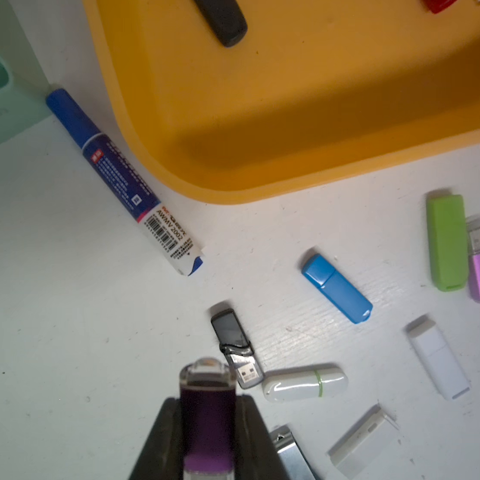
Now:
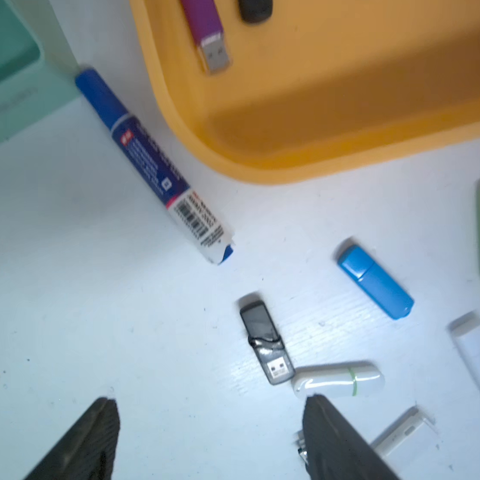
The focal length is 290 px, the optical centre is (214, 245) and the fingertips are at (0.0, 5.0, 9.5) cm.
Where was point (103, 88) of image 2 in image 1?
[74, 108]
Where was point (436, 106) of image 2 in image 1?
[387, 127]
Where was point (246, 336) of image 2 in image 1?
[217, 343]
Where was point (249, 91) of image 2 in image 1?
[217, 111]
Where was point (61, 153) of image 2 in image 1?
[33, 170]
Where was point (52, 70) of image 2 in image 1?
[22, 91]
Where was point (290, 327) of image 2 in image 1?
[259, 333]
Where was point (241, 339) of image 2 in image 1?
[213, 346]
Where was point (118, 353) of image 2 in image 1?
[93, 364]
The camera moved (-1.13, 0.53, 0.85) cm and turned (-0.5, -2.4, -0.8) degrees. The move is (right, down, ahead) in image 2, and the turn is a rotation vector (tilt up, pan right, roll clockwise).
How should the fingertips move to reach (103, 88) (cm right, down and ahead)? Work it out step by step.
Same point in image 1: (74, 108)
Lens distortion: small, but non-square pixels can throw off triangulation
Depth ≈ 16.4 cm
Right of the camera ≈ -6.2 cm
Down from the camera ≈ -8.3 cm
From the fingertips = (right, down, depth) − fingertips = (-6.2, -8.3, 16.4) − (0.0, 5.0, 9.5) = (-6.2, -13.3, 6.9) cm
Between the fingers? no
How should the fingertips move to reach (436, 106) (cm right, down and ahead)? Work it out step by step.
Same point in image 1: (387, 127)
Lens distortion: small
Without the rotation = (387, 127) rotated by (0.5, 2.4, 0.8) degrees = (406, 123)
Shift in x = 406 − 436 = -30 px
Pixels from centre = 406 − 214 = 192 px
Depth = (focal length × move right − pixels from centre × move ahead) / shift = (290 × (-1.13) − 192 × 0.85) / (-30) = (-327.7 − 163.2) / (-30) = -490.9 / (-30) = 16.4 cm
Right of the camera ≈ 12.6 cm
Down from the camera ≈ -7.4 cm
From the fingertips = (right, down, depth) − fingertips = (12.6, -7.4, 16.4) − (0.0, 5.0, 9.5) = (12.6, -12.4, 6.9) cm
Between the fingers? no
